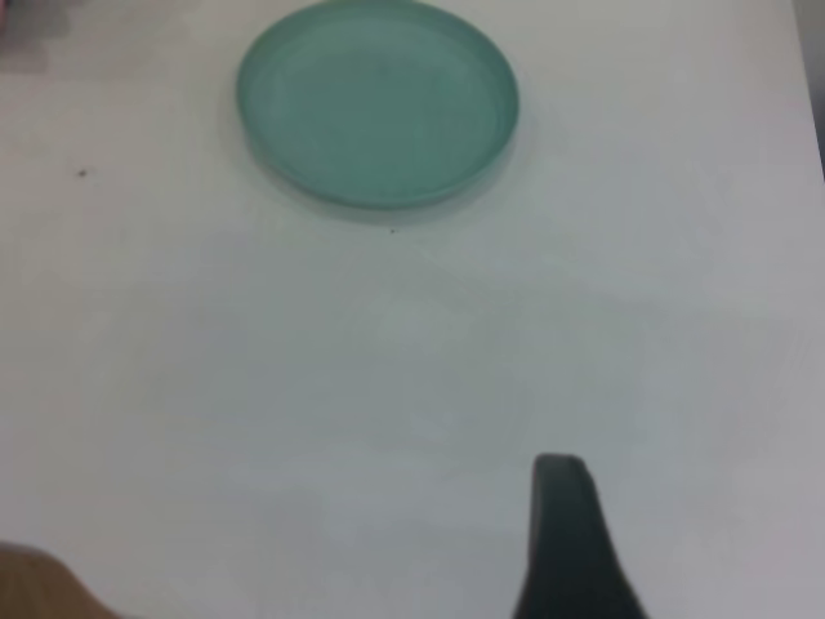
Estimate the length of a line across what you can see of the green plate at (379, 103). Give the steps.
Physical size ≈ 20.4 cm
Opposite edges: (239, 104), (517, 104)
Size in the image = 517 - 239 = 278 px
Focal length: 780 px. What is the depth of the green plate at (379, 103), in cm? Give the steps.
Depth = focal length · physical size / size in the image = 780 · 20.4 / 278 = 57.2 cm
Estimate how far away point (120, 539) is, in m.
0.418
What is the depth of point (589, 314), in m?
0.509
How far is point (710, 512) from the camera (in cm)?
44.5
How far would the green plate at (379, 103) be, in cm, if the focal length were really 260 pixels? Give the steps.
Depth = focal length · physical size / size in the image = 260 · 20.4 / 278 = 19.1 cm
